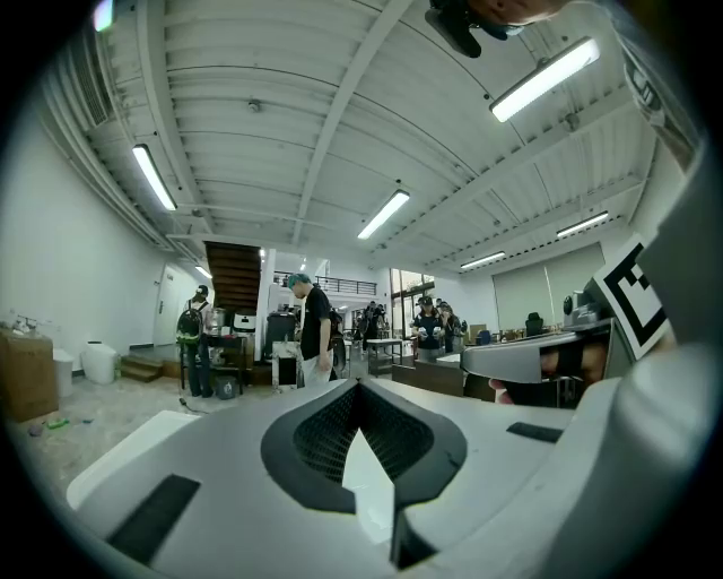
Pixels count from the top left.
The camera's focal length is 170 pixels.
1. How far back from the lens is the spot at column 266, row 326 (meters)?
It's 3.314 m away.
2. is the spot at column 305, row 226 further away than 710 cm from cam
no
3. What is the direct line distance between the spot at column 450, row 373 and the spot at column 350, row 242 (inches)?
Best guess: 124.9 in.
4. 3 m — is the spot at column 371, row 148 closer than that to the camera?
yes
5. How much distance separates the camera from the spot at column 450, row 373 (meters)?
The camera is 1.115 m from the spot at column 450, row 373.
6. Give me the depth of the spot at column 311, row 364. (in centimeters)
The spot at column 311, row 364 sits about 131.0 cm away.
